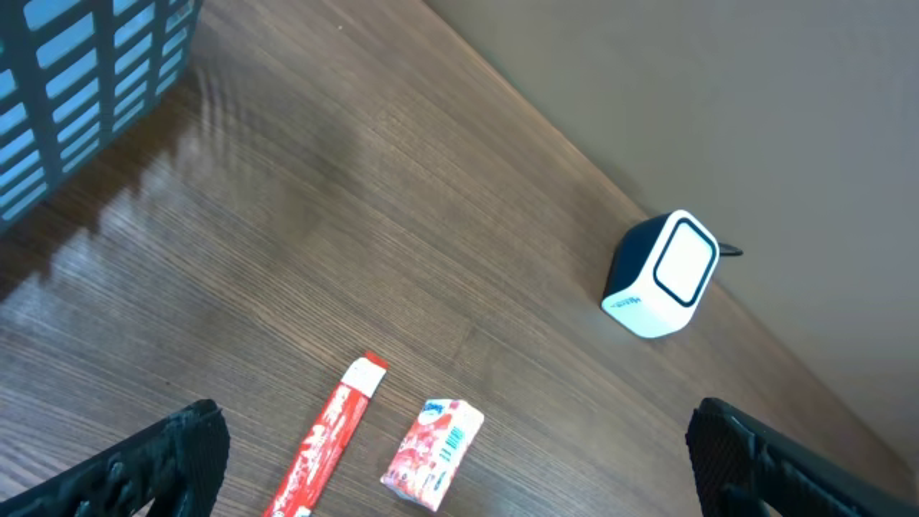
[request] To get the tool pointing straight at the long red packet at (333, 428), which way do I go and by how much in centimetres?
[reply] 9.0 cm to the left, 18.3 cm down
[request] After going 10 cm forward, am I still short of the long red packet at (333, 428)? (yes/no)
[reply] yes
